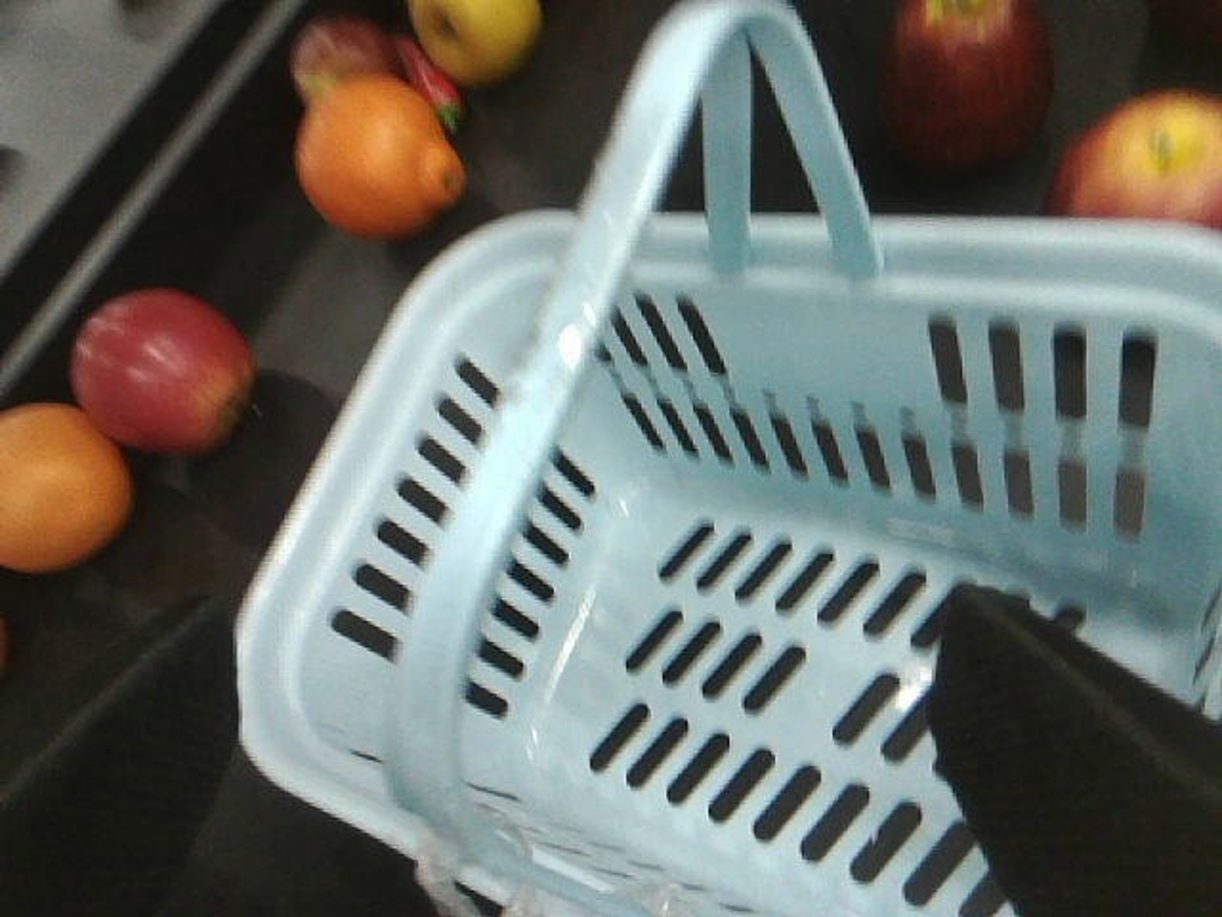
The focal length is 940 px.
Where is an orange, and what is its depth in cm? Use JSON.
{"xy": [65, 478], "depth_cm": 53.3}
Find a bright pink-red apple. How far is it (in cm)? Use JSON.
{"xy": [163, 367], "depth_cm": 52.5}
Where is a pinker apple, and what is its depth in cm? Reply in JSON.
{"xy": [1148, 161], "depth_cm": 33.5}
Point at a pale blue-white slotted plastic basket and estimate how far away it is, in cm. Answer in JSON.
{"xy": [659, 478], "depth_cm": 42.1}
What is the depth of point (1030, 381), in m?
0.26
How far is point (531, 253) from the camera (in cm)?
33.2
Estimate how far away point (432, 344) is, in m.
0.34
